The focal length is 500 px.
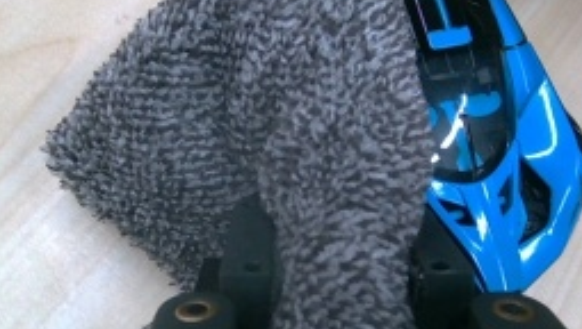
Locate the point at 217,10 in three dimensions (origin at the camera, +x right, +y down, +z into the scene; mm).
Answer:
(-13, -28, 91)

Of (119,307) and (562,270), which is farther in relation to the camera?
(562,270)

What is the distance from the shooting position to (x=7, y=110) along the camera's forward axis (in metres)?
0.128

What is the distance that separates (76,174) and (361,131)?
0.056 metres

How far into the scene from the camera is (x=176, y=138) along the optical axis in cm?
9.4

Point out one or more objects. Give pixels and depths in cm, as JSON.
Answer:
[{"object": "grey terry cloth", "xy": [295, 142], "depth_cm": 8.6}]

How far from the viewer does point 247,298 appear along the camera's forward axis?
2.86 inches

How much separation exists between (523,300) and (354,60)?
4.6cm

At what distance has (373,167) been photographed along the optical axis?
0.080m

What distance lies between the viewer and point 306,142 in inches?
3.34

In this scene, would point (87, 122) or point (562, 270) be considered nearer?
point (87, 122)

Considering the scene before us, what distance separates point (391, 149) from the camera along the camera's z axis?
0.080 meters

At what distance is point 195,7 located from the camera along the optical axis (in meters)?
0.091

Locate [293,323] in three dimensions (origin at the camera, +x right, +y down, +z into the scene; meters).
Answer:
(0.000, 0.022, 0.068)

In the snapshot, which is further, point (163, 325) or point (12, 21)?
point (12, 21)

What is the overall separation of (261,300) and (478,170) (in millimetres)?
62

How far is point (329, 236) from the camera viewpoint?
2.94 inches

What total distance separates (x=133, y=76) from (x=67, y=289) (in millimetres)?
59
